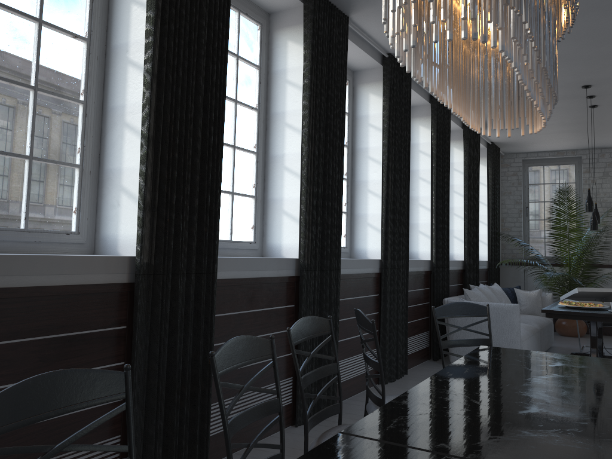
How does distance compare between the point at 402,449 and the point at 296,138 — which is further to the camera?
the point at 296,138

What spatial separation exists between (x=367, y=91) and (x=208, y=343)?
344cm

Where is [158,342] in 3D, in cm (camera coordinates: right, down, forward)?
(-74, 67, 267)

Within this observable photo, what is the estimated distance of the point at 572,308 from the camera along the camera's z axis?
603 centimetres

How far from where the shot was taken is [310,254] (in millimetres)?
4016

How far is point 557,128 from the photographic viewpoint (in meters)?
8.32

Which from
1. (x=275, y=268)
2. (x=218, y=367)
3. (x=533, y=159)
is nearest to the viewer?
(x=218, y=367)

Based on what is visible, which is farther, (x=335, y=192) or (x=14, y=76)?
(x=335, y=192)

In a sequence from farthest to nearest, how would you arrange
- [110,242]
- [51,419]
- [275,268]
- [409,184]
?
[409,184] > [275,268] > [110,242] > [51,419]

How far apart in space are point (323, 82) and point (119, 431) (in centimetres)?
287

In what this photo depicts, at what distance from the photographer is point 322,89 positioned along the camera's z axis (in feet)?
13.8

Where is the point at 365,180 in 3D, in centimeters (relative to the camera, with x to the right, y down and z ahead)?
(61, -28, 547)

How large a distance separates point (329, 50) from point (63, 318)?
2948mm

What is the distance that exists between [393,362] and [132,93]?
3742 mm

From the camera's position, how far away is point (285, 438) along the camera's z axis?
11.8ft

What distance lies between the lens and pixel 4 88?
8.18ft

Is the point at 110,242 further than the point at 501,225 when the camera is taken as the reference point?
No

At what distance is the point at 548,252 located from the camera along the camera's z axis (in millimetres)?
10005

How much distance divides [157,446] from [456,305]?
2027 mm

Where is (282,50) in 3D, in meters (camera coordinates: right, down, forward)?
(-0.19, -1.26, 4.24)

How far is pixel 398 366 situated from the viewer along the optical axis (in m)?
5.41

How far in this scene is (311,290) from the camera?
400 centimetres

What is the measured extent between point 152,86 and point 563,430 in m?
2.34
